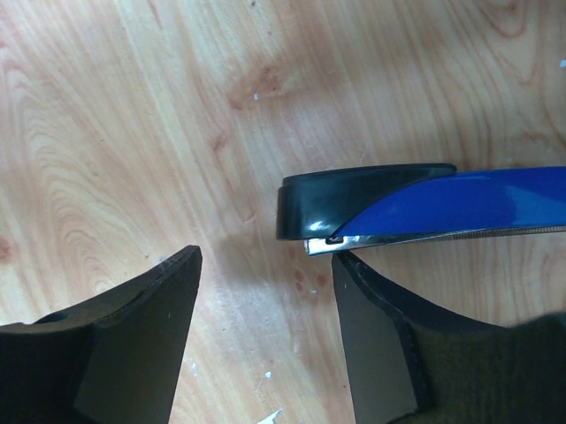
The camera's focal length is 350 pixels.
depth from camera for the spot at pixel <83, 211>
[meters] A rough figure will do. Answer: 0.18
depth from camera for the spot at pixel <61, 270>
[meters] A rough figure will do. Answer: 0.19
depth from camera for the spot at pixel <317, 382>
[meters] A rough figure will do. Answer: 0.17
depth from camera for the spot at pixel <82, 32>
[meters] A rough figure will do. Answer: 0.16
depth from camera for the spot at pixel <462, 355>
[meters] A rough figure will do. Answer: 0.05
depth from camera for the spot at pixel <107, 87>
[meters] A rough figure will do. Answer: 0.16
